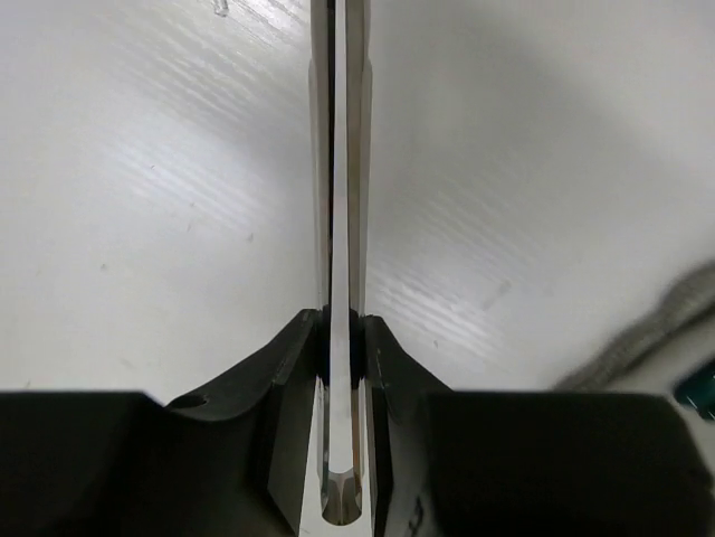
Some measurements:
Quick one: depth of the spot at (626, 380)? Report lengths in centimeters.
Around 20.4 cm.

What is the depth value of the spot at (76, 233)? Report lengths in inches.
6.7 in, roughly.

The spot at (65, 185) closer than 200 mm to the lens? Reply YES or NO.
YES.

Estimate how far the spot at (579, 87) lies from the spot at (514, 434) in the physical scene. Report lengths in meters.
It's about 0.146 m.

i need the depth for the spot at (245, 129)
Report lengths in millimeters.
The spot at (245, 129) sits about 148 mm away.

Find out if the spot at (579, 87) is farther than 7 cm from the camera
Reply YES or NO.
YES.

